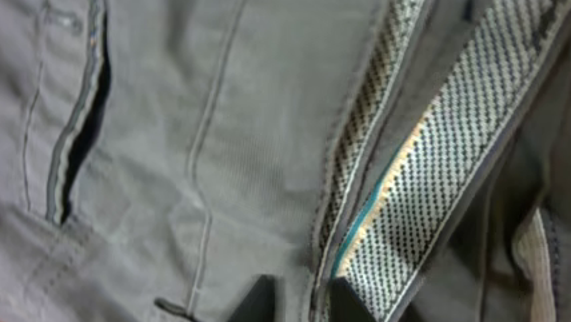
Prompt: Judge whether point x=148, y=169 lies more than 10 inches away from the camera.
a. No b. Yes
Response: a. No

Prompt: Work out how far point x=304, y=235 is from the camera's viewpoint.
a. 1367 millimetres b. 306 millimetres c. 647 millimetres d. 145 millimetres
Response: d. 145 millimetres

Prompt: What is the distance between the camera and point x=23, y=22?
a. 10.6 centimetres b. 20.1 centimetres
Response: b. 20.1 centimetres

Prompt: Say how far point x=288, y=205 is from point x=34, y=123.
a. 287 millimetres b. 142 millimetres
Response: b. 142 millimetres

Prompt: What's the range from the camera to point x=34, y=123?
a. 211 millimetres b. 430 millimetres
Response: a. 211 millimetres

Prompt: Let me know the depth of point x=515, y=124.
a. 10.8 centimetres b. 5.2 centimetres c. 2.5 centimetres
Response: a. 10.8 centimetres

